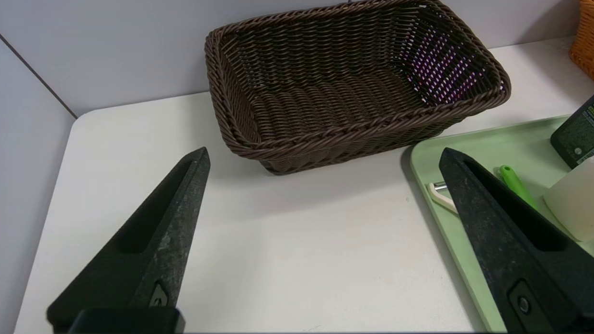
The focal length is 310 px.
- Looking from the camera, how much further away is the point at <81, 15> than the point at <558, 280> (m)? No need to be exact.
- 0.28 m
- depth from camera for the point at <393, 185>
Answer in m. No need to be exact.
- 0.36 m
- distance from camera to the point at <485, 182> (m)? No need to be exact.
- 0.10 m
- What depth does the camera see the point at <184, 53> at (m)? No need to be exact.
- 0.41 m
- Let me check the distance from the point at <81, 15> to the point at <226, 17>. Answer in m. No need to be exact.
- 0.16 m
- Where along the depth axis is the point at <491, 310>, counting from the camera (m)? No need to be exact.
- 0.28 m
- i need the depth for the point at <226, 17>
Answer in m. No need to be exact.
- 0.38 m
